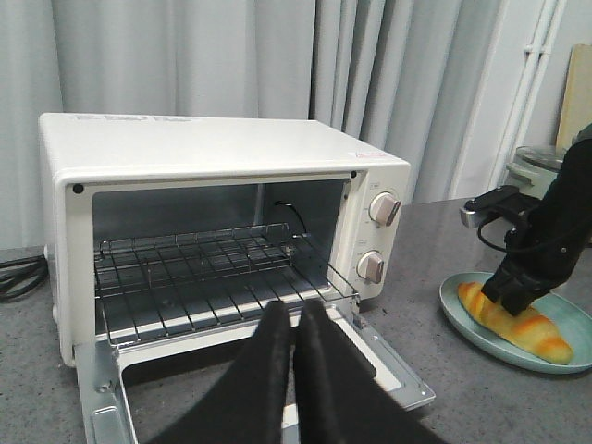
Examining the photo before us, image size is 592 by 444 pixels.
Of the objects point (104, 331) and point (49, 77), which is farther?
point (49, 77)

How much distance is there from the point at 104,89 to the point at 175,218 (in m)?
0.196

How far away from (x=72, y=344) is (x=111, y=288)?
0.337ft

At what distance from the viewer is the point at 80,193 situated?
1.148 ft

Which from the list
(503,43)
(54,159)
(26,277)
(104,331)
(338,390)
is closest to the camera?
(338,390)

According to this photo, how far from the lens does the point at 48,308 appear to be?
0.506m

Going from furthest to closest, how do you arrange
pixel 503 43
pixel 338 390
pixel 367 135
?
1. pixel 503 43
2. pixel 367 135
3. pixel 338 390

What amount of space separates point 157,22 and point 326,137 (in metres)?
0.282

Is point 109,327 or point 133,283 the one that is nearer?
point 109,327

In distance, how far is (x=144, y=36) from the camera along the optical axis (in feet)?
2.006

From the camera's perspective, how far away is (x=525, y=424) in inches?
16.95

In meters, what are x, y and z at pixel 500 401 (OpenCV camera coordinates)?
(0.202, 0.198, 0.453)

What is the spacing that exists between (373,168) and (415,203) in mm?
577

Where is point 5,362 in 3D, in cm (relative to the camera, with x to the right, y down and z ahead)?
(-27.2, 15.0, 42.6)

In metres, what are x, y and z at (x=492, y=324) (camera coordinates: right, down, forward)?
(0.240, 0.150, 0.560)

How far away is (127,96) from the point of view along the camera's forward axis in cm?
62.2

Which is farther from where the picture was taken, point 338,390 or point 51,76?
point 51,76

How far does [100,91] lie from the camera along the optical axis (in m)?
0.614

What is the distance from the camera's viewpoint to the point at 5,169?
0.576 metres

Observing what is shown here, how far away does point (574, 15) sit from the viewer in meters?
1.007

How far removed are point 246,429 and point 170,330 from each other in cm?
40.3

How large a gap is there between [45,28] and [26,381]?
0.393 m

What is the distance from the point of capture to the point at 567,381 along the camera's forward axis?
0.492 metres
